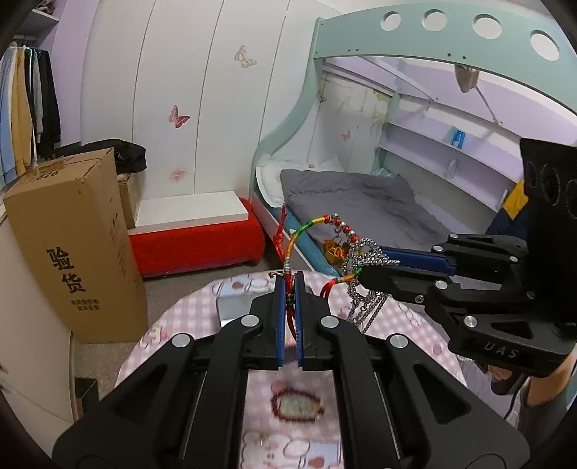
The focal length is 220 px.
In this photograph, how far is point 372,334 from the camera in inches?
13.30

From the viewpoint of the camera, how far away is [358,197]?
1.328 meters

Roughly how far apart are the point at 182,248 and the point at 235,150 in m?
0.674

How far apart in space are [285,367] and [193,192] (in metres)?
1.279

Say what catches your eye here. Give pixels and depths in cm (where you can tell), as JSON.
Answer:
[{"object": "red bench", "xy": [195, 242], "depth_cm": 109.8}, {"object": "grey box", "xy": [233, 307], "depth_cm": 27.8}, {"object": "tall cardboard box", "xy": [76, 249]}, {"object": "dark red beaded bracelet", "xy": [296, 404]}, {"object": "multicoloured corded bracelet", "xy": [307, 229]}, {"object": "pink checked cloth", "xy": [408, 325], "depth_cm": 35.9}]

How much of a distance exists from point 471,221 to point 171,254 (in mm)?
1923

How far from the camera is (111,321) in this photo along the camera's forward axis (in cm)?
66.4

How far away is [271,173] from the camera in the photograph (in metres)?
1.373

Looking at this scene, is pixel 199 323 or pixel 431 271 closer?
pixel 431 271

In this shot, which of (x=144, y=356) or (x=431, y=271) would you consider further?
(x=144, y=356)

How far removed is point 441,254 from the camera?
4.81 inches

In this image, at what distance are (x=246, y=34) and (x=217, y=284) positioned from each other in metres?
1.308

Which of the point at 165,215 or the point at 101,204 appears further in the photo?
the point at 165,215

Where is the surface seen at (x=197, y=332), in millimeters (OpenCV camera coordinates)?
(-140, 167, 288)

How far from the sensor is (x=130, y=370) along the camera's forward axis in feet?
0.643

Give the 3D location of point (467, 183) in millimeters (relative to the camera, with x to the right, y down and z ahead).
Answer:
(1241, -272, 1179)

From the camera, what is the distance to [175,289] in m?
1.113

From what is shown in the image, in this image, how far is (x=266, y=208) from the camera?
4.234 ft
